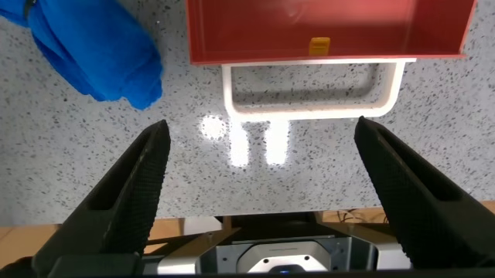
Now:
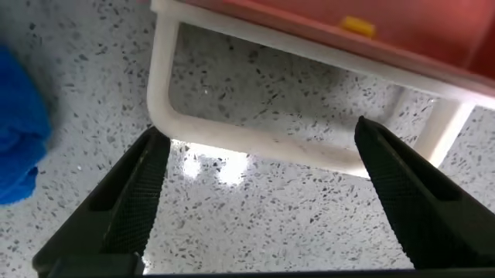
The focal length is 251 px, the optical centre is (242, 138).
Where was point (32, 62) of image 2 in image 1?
[139, 20]
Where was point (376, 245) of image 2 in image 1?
[406, 105]
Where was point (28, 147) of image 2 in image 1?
[157, 60]
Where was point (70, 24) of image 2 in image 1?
out of view
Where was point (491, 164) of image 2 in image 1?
[491, 6]
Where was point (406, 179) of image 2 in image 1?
on the gripper
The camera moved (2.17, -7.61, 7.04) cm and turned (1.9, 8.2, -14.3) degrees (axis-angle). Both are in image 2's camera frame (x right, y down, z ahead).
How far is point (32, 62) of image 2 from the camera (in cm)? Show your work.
Same point in image 1: (139, 20)
Lens distortion: small
Corrected for the turn = (139, 20) rotated by (-1.9, -8.2, 14.3) degrees = (131, -4)
Disparity in x = 131 - 32 = 99 px
Pixels from centre = 131 - 242 = -111 px
Depth = (focal length · move right - pixels from centre · move ahead) / disparity = (251 · 2.17 - (-111) · 7.04) / 99 = (544.67 - (-781.44)) / 99 = 1326.11 / 99 = 13.4 cm
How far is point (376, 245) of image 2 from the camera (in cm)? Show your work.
Same point in image 1: (406, 105)
Lens distortion: small
Corrected for the turn = (406, 105) rotated by (-1.9, -8.2, 14.3) degrees = (361, 150)
Disparity in y = 150 - 245 = -95 px
Pixels from centre = 150 - 138 = 12 px
Depth = (focal length · move down - pixels from centre · move ahead) / disparity = (251 · (-7.61) - 12 · 7.04) / (-95) = (-1910.11 - 84.48) / (-95) = -1994.59 / (-95) = 21.0 cm
